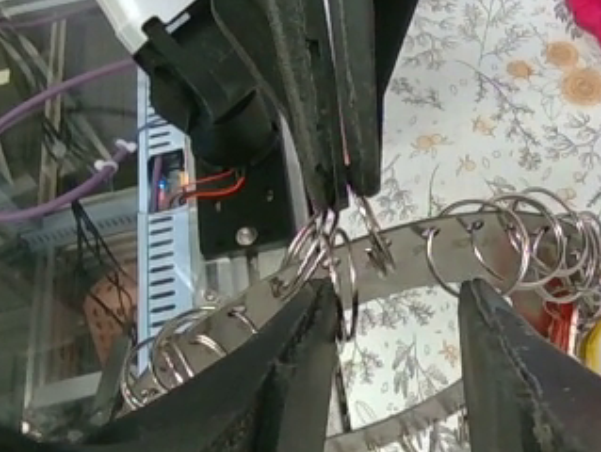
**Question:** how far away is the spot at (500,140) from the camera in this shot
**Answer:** 55.6 cm

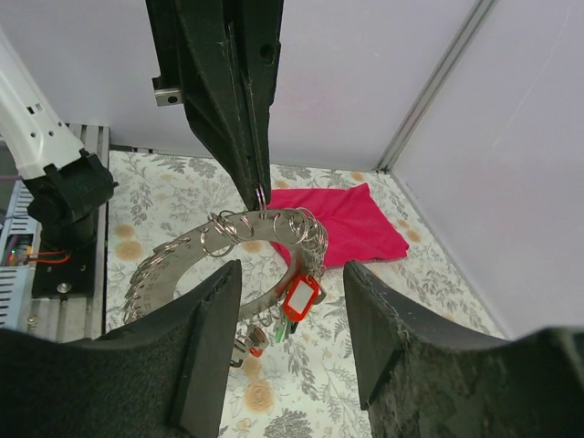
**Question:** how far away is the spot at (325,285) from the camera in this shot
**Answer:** 63.7 cm

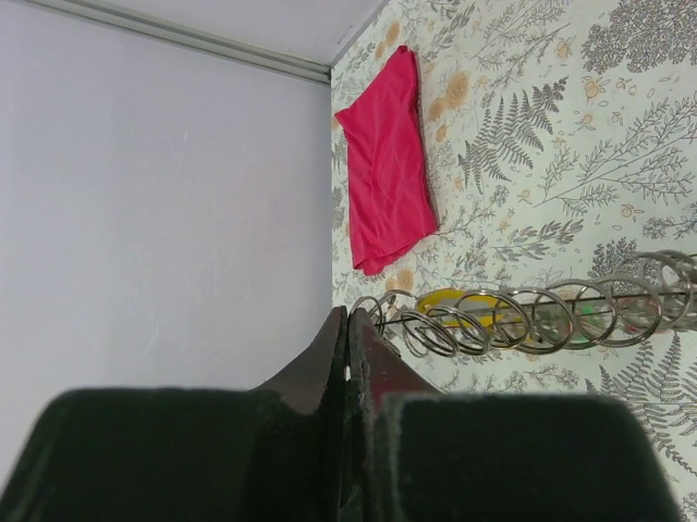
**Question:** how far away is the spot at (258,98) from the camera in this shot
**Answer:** 88.3 cm

